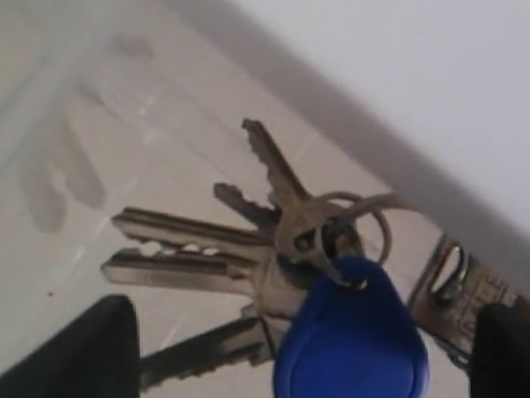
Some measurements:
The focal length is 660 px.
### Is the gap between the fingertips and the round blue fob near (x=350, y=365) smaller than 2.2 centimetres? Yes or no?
Yes.

